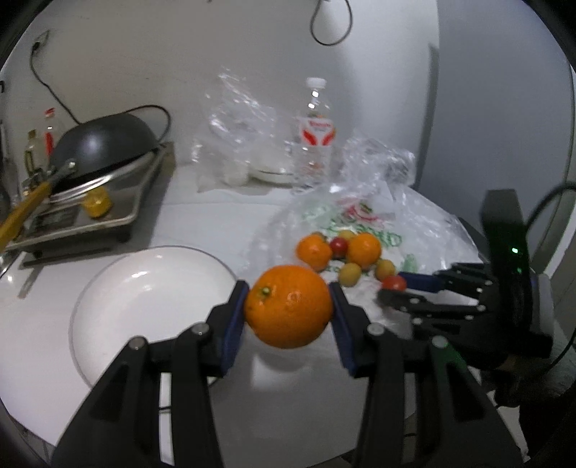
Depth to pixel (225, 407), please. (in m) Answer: ~0.120 m
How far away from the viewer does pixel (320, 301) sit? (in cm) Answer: ~9.9 cm
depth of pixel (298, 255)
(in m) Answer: ~0.243 m
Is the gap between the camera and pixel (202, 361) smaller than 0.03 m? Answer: no
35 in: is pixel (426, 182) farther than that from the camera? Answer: no
